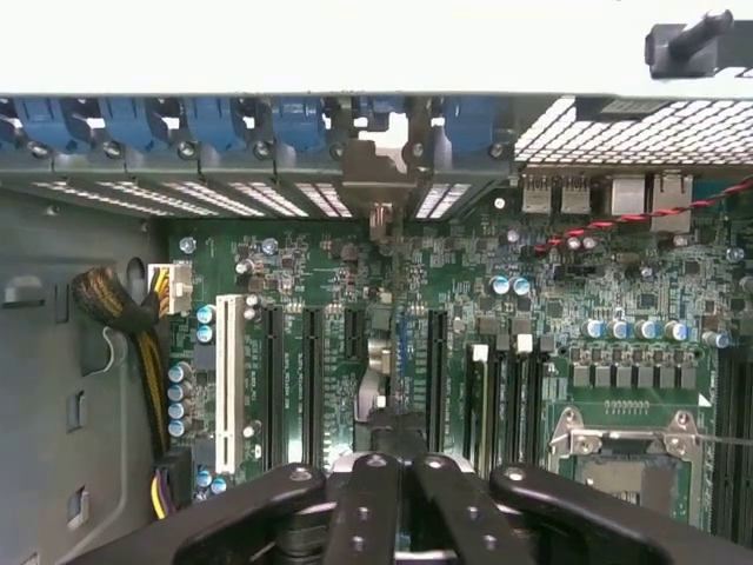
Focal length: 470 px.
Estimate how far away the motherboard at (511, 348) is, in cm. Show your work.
True span ≈ 27.7 cm
Edges: (171, 329), (723, 361)
Apparent span = √((723 - 171)² + (361 - 329)²) = 553 px
Depth = focal length · true span / apparent span = 470 · 27.7 / 553 = 23.5 cm
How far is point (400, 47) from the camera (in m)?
0.08
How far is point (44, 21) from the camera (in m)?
0.08
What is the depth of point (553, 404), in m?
0.23
